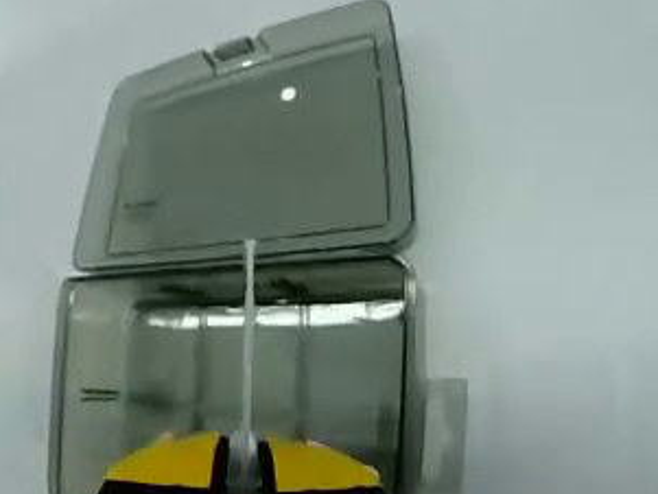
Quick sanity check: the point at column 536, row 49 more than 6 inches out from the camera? yes
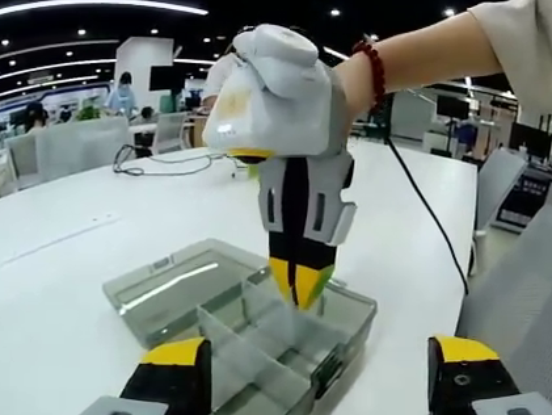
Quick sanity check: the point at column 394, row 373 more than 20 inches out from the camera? no
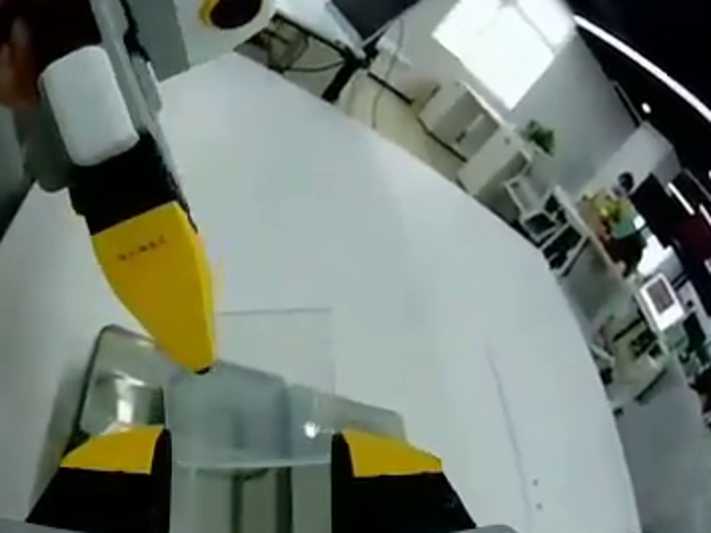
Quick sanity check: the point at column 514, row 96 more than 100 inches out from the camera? yes
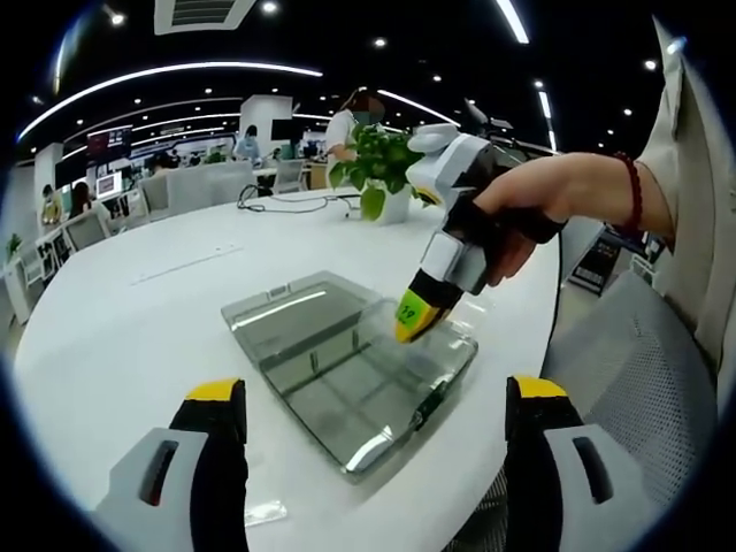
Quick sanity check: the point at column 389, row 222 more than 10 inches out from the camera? yes
